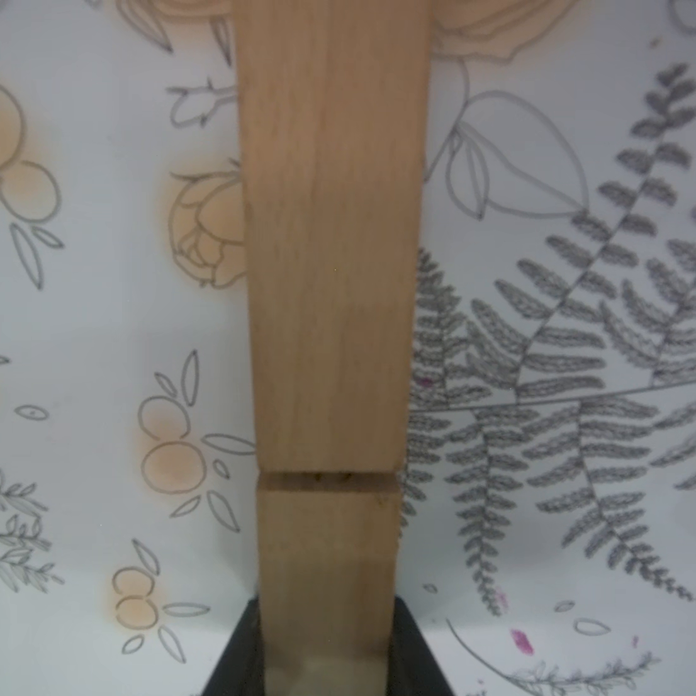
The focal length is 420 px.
(1) What is the separation between the fingertips and the tan block at (x=327, y=542) in cm?
Solution: 3.2 cm
